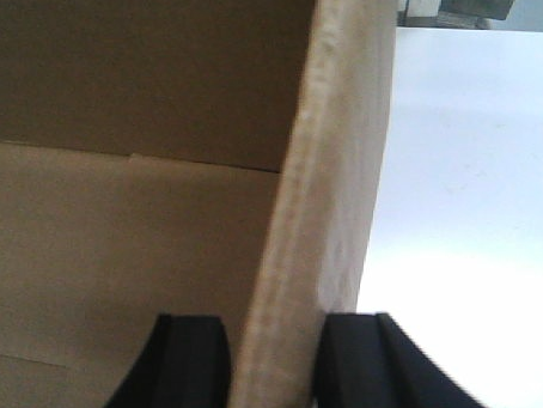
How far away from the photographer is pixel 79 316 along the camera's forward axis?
319 mm

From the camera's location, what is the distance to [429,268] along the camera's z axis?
499 millimetres

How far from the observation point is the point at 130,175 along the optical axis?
14.15 inches

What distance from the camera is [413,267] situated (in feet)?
1.638

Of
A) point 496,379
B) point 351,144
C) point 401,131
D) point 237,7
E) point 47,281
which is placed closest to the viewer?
point 351,144

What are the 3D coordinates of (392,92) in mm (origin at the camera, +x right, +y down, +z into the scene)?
(129, -119, 628)

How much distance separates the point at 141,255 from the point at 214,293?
4.7 centimetres

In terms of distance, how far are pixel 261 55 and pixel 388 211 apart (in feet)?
1.013

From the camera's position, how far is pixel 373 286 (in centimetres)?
48.0

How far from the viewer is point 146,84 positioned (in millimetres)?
288

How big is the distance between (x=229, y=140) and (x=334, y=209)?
23.4 centimetres

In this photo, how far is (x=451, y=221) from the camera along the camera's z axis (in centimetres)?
52.9

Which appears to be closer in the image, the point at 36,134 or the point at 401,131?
the point at 36,134

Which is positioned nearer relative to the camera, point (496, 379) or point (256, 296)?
point (256, 296)

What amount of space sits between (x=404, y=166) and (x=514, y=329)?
179 millimetres

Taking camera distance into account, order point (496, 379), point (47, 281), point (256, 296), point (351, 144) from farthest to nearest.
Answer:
point (496, 379), point (47, 281), point (351, 144), point (256, 296)

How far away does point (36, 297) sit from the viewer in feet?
1.062

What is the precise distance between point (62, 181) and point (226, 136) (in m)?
0.108

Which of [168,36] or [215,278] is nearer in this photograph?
[168,36]

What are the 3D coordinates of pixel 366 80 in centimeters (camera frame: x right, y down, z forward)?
(2.1, -2.7, 13.0)

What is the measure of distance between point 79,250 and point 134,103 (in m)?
0.093

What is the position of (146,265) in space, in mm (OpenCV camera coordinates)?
(-69, 34, 329)

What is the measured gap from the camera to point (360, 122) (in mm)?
131
